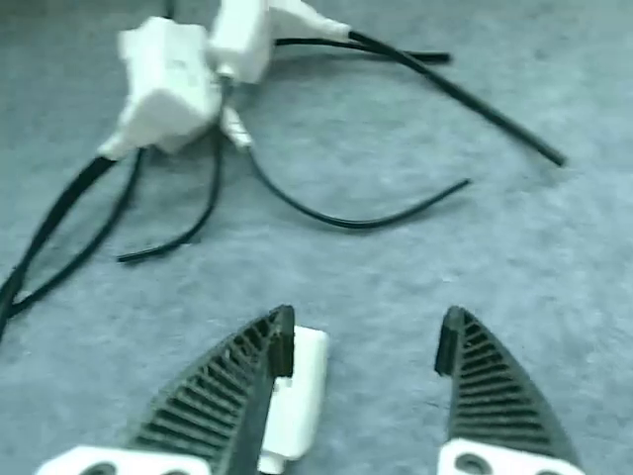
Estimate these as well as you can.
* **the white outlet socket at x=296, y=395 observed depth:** 18.3 cm.
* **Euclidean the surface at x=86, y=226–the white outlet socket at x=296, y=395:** 14.3 cm.
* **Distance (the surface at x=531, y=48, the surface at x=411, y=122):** 7.4 cm.
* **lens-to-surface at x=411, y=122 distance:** 22.7 cm.
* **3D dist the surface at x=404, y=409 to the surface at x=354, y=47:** 19.1 cm.
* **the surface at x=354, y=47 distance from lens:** 25.2 cm.
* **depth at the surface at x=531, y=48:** 23.3 cm.
